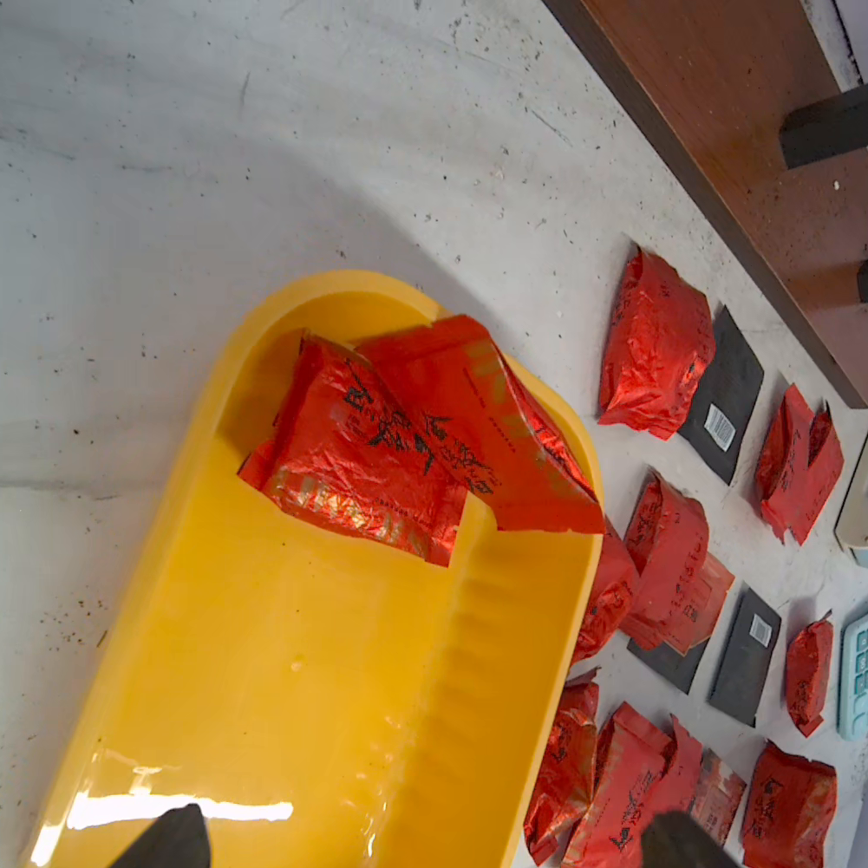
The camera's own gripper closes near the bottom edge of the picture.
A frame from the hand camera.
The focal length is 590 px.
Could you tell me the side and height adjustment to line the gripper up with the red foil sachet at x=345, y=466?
3.1 cm left / 0.6 cm up
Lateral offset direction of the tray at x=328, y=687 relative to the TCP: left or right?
left
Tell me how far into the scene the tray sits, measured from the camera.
24.5 cm
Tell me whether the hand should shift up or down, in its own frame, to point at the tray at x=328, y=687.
down
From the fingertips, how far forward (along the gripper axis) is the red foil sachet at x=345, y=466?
13.4 cm
